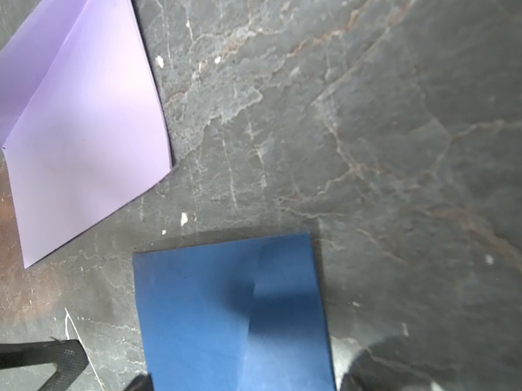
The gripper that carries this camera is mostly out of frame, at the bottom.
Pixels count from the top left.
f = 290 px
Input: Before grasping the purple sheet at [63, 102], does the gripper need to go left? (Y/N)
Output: Y
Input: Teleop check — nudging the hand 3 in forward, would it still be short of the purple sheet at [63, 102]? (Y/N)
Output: Y
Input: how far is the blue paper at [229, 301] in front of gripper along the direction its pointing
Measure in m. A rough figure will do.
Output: 0.03 m
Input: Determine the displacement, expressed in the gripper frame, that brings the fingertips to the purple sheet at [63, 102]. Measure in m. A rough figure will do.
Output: left by 0.12 m, up by 0.07 m and forward by 0.14 m
